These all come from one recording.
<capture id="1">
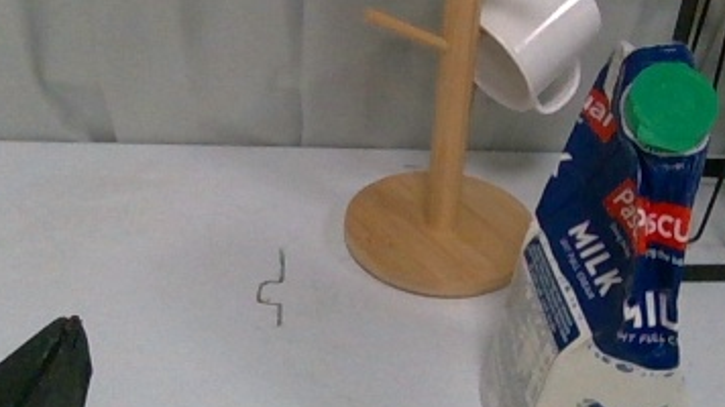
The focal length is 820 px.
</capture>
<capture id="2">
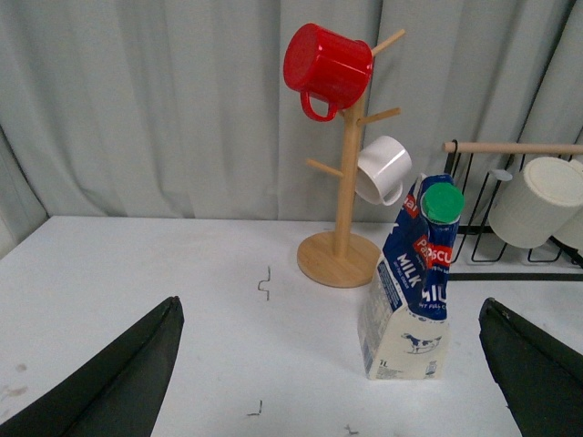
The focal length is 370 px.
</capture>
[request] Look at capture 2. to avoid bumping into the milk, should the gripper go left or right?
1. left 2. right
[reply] 1
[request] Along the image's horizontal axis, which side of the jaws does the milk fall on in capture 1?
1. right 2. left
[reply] 1
